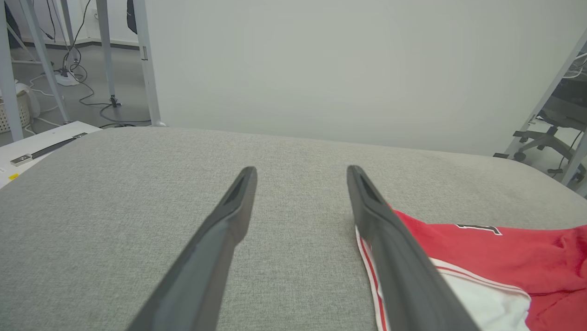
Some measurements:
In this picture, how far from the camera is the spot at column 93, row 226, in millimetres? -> approximately 213 millimetres
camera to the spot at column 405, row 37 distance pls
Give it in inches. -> approximately 21.6 inches
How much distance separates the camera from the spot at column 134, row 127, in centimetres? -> approximately 40.1 centimetres
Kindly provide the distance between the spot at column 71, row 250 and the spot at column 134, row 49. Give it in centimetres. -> approximately 272.1 centimetres
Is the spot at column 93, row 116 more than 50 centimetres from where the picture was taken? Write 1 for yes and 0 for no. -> 1
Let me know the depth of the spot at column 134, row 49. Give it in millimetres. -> approximately 2169 millimetres
